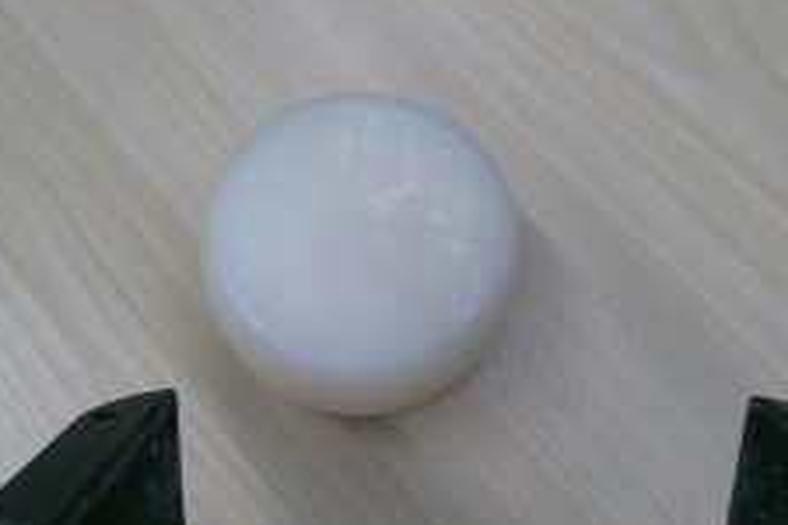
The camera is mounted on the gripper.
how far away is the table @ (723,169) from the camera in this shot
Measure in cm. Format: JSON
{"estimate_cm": 19.3}

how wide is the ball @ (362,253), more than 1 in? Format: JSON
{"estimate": true}

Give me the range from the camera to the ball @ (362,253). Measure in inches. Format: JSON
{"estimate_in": 5.8}

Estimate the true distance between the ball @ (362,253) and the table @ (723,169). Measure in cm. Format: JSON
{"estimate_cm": 10.5}

